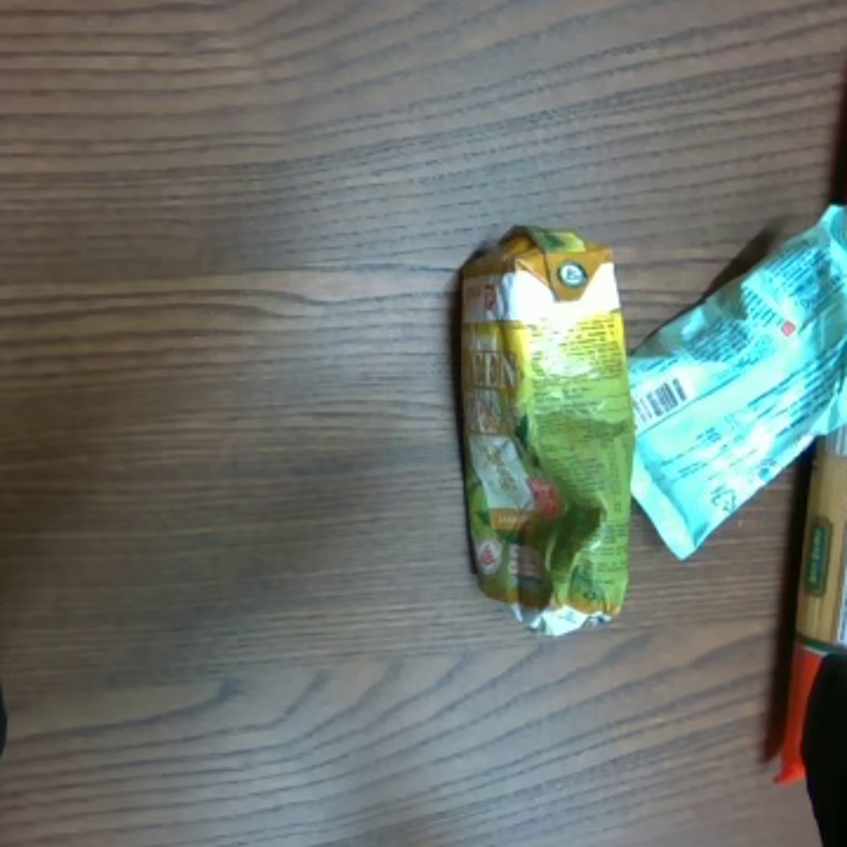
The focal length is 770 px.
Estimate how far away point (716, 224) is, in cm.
31.1
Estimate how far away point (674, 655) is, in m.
0.33
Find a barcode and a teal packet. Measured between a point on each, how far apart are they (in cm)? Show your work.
Barcode: at (657, 403), depth ≈ 29.4 cm
Teal packet: at (782, 361), depth ≈ 29.6 cm
Offset in the image plane ≈ 5.2 cm
Depth offset = 29.6 - 29.4 = 0.2 cm
Distance = sqrt(offset in the image plane^2 + depth offset^2) = sqrt(5.2^2 + 0.2^2) = 5.2 cm
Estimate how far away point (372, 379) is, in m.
0.30
